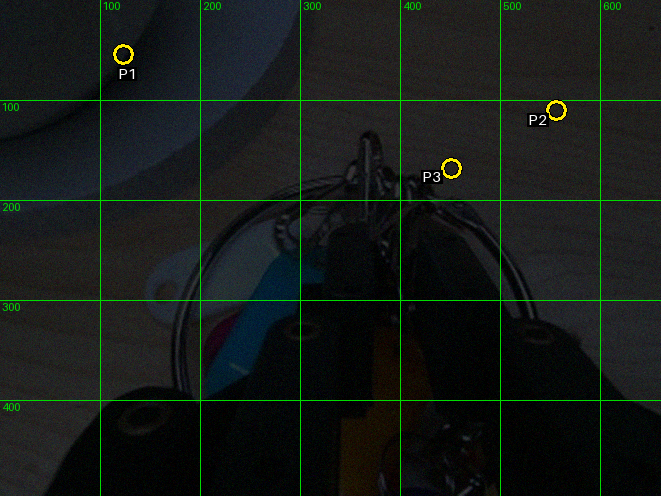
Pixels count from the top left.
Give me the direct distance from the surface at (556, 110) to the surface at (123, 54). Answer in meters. about 0.126 metres
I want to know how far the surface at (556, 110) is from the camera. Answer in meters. about 0.135 metres
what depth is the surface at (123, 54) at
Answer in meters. about 0.122 metres
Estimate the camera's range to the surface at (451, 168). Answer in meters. about 0.132 metres
